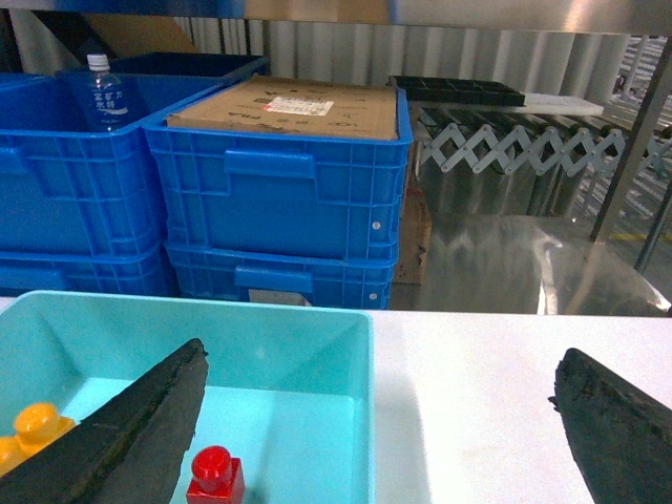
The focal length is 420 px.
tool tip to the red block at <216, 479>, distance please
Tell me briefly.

It measures 23.8 cm.

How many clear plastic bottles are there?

Just one

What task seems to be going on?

The gripper seems to be picking items from or placing them into a bin on the table.

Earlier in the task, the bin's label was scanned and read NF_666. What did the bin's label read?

The bin's label read NF_666.

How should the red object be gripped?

Gently, from above by its sides

